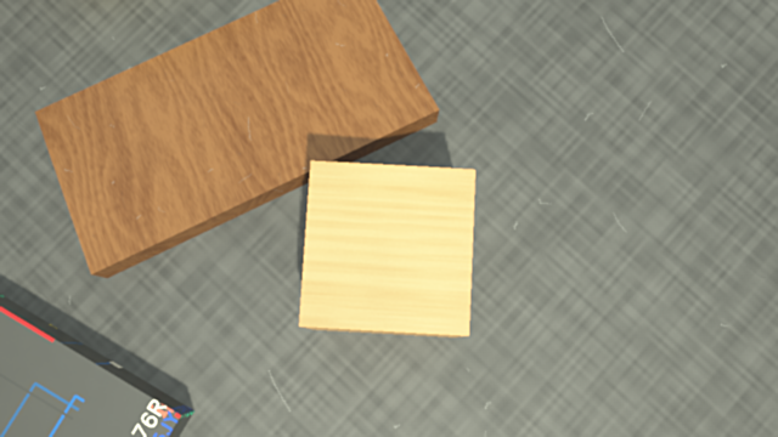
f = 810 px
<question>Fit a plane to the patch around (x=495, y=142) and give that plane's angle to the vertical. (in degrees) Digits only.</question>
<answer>90</answer>
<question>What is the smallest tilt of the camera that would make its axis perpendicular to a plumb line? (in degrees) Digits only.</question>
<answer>81</answer>
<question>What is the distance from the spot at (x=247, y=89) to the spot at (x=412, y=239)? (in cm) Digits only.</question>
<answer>10</answer>
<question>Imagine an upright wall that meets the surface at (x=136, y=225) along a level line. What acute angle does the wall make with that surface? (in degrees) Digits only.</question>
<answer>77</answer>
